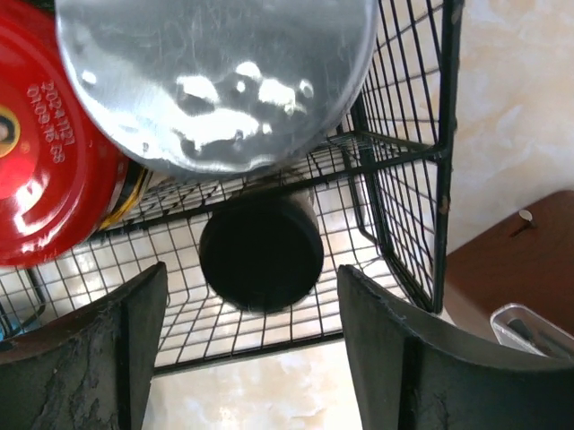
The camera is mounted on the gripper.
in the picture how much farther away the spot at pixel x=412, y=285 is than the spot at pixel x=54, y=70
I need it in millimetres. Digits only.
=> 104
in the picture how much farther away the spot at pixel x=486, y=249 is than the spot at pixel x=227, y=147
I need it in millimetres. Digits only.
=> 182
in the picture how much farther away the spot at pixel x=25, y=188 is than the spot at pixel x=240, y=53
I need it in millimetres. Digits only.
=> 22
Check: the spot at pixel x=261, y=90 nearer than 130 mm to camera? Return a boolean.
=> True
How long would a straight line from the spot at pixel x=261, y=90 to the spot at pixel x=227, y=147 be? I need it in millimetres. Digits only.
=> 12
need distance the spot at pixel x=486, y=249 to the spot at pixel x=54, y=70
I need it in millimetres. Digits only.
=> 253
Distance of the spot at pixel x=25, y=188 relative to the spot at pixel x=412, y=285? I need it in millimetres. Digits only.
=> 159
